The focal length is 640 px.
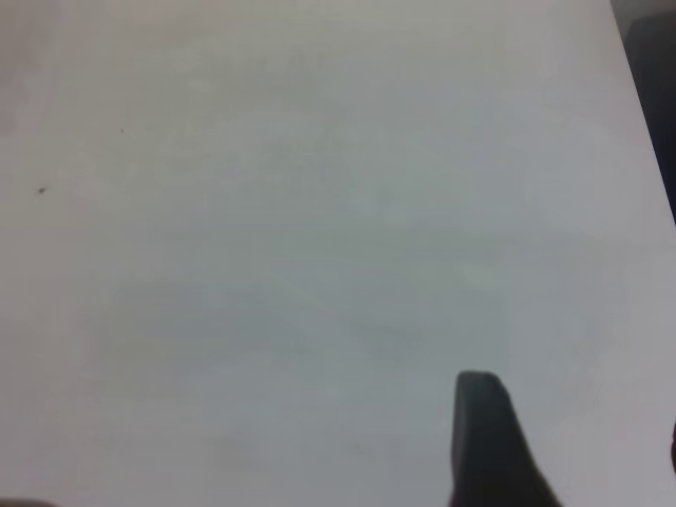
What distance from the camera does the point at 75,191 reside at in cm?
53.7

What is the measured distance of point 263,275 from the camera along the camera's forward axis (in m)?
0.494

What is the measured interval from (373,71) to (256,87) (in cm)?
11.0

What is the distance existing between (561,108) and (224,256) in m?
0.325

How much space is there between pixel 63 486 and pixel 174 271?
0.166 m

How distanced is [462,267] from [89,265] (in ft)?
0.945

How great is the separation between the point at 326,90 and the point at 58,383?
33.5 centimetres

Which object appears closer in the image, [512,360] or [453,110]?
[512,360]

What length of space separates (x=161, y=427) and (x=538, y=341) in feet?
0.884

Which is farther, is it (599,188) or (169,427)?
(599,188)

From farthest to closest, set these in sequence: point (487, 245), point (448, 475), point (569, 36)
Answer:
point (569, 36), point (487, 245), point (448, 475)

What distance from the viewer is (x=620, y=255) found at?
1.631 ft

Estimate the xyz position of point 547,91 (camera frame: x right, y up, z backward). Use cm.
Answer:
(19.5, 15.2, -58.6)

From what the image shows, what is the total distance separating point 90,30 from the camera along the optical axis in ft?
2.081

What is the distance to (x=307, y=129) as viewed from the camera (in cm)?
56.7

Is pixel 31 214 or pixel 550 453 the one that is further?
pixel 31 214

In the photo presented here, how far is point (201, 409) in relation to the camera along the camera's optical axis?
1.447ft

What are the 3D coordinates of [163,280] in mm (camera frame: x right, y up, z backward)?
(-129, -16, -493)

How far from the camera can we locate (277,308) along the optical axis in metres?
0.479

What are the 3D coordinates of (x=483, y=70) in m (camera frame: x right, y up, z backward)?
(0.140, 0.175, -0.600)

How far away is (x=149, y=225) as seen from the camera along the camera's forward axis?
0.519 m

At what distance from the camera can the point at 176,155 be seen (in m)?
0.555

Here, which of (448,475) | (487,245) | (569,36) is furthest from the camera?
(569,36)
